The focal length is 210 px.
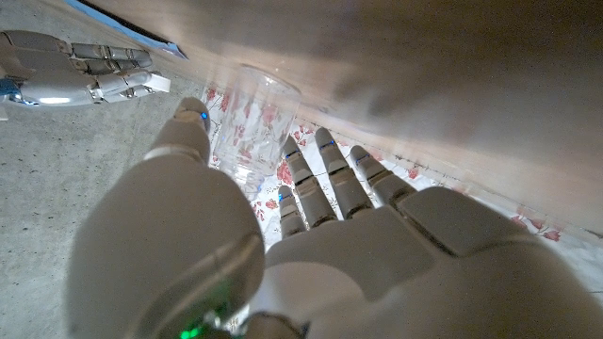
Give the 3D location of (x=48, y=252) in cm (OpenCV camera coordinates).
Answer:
(-84.1, 24.2, 71.1)

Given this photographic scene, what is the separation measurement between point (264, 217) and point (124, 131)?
0.576 m

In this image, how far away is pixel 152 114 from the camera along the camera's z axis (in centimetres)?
80.1

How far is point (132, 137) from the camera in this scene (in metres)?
0.779

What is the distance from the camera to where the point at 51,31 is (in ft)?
1.791

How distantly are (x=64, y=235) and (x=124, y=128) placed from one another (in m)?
0.397

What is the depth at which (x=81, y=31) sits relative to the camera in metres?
0.586

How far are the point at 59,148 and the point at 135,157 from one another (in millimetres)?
200

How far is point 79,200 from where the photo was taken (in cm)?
72.4

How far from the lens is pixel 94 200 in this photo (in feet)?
2.493

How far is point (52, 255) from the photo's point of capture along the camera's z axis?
724 mm

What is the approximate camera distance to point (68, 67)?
26.3 cm

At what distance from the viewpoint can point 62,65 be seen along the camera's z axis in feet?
0.851

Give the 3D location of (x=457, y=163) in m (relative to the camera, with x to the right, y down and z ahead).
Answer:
(0.140, -0.009, 0.183)

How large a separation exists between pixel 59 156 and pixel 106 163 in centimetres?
11.6

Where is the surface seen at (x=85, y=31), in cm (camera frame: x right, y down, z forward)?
(-59.1, -36.9, 58.6)

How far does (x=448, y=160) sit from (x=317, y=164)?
0.483 m

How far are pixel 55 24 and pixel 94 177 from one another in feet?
1.378
